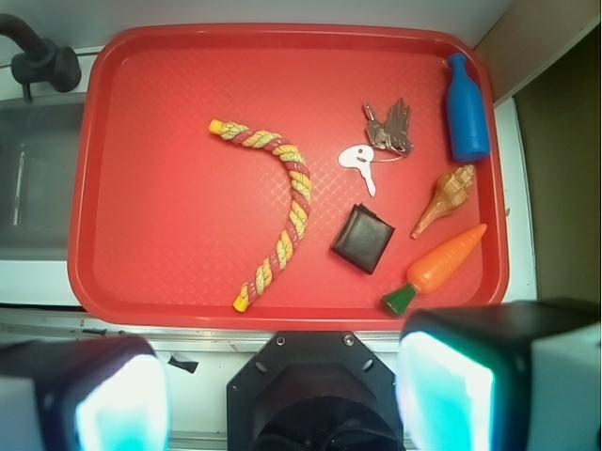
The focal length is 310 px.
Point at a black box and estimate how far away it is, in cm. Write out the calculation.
Pixel: (362, 240)
Edges: (350, 262), (376, 216)
Span in pixels = sqrt((376 - 350)^2 + (262 - 216)^2) = 53 px
True span: about 4.7 cm
Distance from the camera = focal length * true span / span in pixels = 310 * 4.7 / 53 = 27.5 cm
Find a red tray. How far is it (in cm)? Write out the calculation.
Pixel: (159, 188)
Edges: (76, 177), (500, 177)
Span in pixels = 500 - 76 = 424 px
True span: about 41.1 cm
Distance from the camera = focal length * true span / span in pixels = 310 * 41.1 / 424 = 30.0 cm
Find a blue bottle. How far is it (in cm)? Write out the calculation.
Pixel: (467, 107)
Edges: (445, 110), (484, 105)
Span in pixels = sqrt((484 - 445)^2 + (110 - 105)^2) = 39 px
True span: about 3.6 cm
Distance from the camera = focal length * true span / span in pixels = 310 * 3.6 / 39 = 28.6 cm
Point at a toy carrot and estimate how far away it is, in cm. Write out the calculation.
Pixel: (442, 264)
Edges: (426, 254), (446, 279)
Span in pixels = sqrt((446 - 426)^2 + (279 - 254)^2) = 32 px
True span: about 2.9 cm
Distance from the camera = focal length * true span / span in pixels = 310 * 2.9 / 32 = 28.1 cm
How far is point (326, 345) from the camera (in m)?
0.270
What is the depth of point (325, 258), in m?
0.295
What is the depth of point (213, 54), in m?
0.315
